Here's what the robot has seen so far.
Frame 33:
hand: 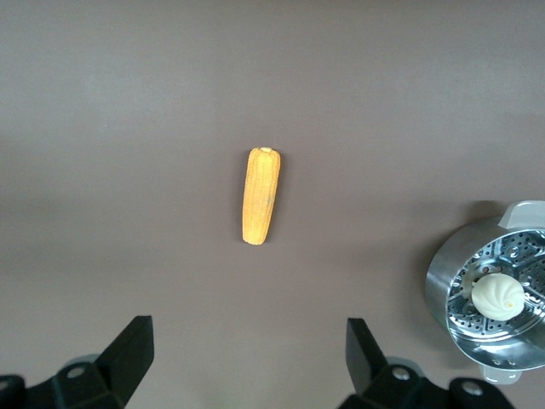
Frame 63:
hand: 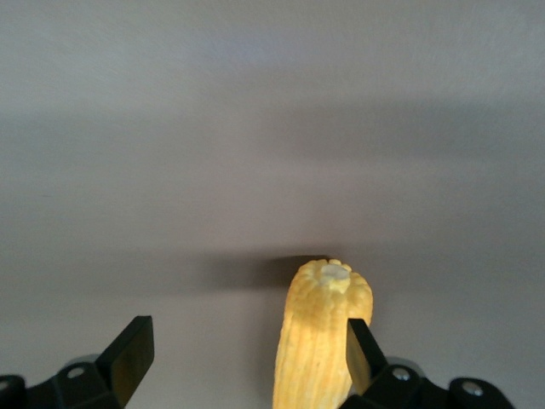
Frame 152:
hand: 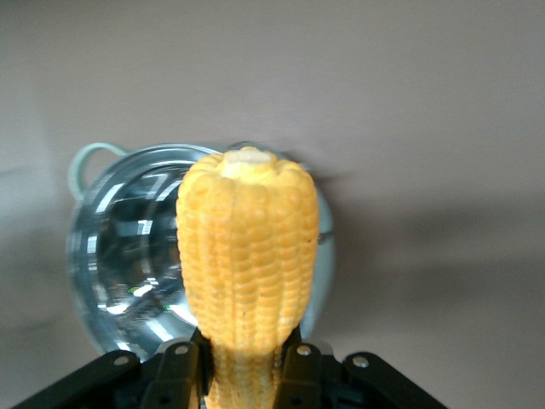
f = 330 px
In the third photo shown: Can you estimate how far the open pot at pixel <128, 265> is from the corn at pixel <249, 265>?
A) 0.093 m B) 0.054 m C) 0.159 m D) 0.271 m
D
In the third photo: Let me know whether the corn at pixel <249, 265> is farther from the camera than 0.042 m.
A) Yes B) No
A
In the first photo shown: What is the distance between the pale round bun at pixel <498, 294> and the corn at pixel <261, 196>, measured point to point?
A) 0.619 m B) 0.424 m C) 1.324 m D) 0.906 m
B
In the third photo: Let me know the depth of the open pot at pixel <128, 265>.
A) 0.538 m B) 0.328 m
B
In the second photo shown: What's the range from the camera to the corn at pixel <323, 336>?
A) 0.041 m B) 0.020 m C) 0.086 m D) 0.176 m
D
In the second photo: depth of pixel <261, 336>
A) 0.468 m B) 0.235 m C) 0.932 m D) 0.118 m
B
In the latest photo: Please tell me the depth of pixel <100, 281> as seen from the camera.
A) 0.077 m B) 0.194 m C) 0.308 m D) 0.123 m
C
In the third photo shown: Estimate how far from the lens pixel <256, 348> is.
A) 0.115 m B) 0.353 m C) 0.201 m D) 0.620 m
A
